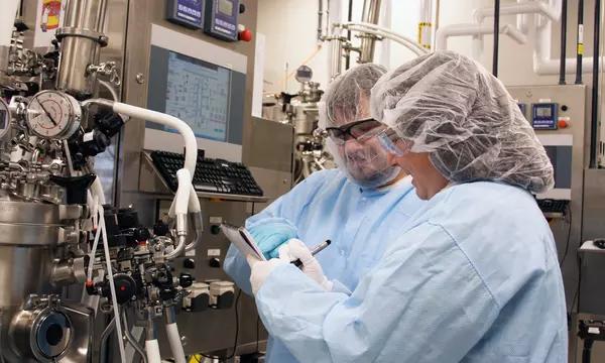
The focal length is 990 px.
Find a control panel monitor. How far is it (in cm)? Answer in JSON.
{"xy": [197, 93], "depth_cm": 284.4}
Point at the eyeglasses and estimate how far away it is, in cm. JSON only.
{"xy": [354, 130], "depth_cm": 250.0}
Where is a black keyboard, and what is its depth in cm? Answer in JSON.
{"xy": [208, 174], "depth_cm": 279.4}
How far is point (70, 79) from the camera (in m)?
2.427
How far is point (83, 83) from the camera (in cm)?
244.2
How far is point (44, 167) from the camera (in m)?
2.301
